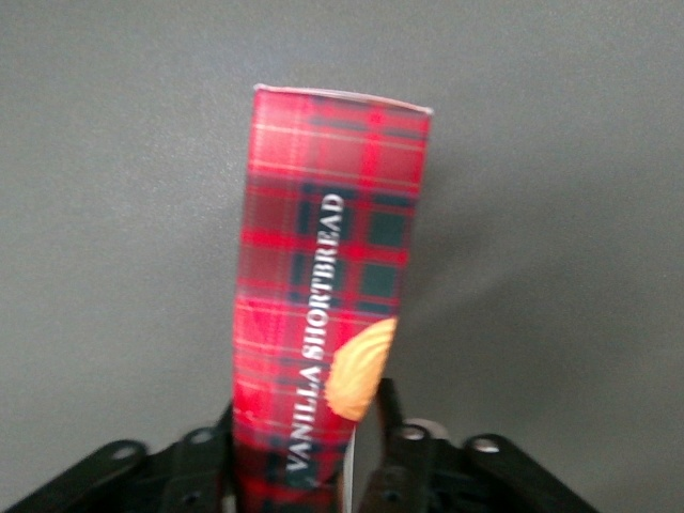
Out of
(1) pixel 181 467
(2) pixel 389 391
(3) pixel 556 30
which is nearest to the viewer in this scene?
(1) pixel 181 467

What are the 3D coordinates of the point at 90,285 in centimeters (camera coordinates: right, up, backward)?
(-12.4, -1.2, -20.0)

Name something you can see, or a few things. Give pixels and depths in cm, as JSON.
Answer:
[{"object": "box", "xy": [326, 289], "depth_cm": 10.2}]

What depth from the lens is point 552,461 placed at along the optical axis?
0.217 metres

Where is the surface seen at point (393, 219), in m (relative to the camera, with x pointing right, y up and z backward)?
(0.012, 0.010, -0.099)

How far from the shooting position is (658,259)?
0.198 m

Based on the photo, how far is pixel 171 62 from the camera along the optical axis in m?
0.183

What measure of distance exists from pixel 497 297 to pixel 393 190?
12.6 cm

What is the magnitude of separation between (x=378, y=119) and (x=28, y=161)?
18.2 cm

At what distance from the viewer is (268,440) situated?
0.109 meters

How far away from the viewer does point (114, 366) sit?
0.208 m

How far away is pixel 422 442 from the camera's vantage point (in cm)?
11.0

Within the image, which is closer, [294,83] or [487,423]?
[294,83]

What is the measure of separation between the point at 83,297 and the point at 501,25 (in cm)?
23.2

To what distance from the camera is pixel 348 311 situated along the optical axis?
0.103 meters

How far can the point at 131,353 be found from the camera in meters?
0.206

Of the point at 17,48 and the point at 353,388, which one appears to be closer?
the point at 353,388
